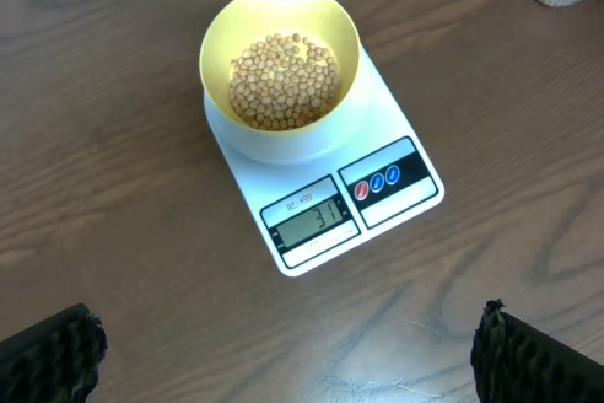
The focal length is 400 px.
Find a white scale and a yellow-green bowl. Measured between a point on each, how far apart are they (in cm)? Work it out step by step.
White scale: pixel (394, 112), depth ~ 33.6 cm
Yellow-green bowl: pixel (220, 43), depth ~ 31.4 cm
Difference across the image ~ 15.1 cm
Depth difference = 33.6 - 31.4 = 2.2 cm
Distance = sqrt(difference across the image**2 + depth difference**2) = sqrt(15.1**2 + 2.2**2) = 15.3 cm
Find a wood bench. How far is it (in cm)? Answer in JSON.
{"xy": [42, 156], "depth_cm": 38.1}
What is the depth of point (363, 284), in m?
0.332
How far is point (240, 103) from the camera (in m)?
0.322
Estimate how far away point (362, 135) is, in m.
0.334
